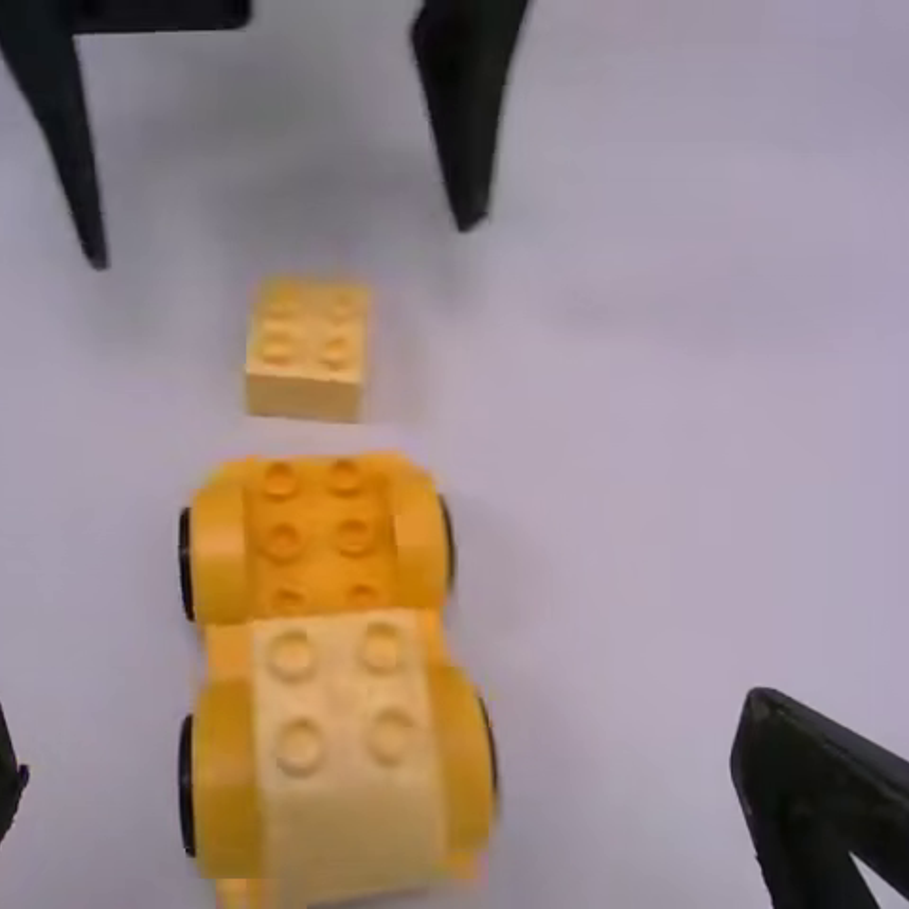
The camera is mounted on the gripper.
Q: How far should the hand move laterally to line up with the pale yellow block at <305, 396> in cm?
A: Left 1.9 centimetres.
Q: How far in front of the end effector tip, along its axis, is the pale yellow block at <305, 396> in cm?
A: 12.4 centimetres.
